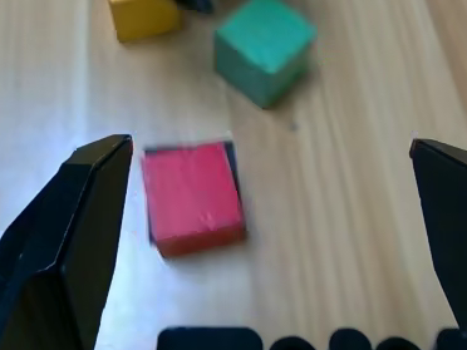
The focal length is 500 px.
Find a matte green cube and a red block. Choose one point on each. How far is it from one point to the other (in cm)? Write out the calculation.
Matte green cube: pixel (264, 43), depth ≈ 26.7 cm
Red block: pixel (191, 190), depth ≈ 22.7 cm
Gap in the image plane ≈ 8.3 cm
Depth gap = 26.7 - 22.7 = 4.0 cm
Straight-line distance = √(gap in the image plane² + depth gap²) = √(8.3² + 4.0²) = 9.2 cm
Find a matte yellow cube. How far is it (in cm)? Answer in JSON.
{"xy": [143, 11], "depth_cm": 28.7}
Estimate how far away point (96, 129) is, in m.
0.279
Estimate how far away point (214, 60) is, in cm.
30.1
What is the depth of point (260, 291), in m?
0.241
